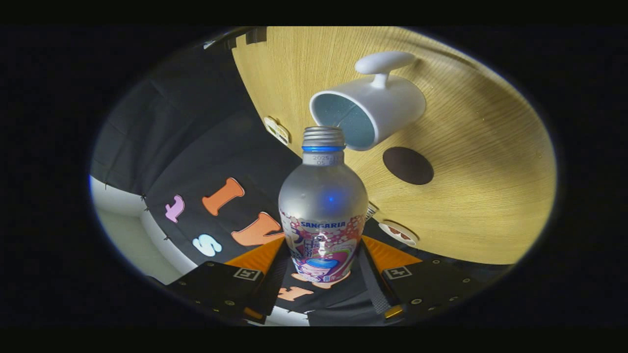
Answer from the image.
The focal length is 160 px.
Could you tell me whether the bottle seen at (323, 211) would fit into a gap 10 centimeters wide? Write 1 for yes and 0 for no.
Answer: 1
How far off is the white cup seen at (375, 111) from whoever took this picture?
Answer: 9.0 centimeters
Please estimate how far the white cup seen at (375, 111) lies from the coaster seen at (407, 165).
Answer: 14.9 centimeters
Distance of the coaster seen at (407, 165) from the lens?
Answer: 20.5 centimeters
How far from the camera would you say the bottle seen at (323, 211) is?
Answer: 9.3 centimeters
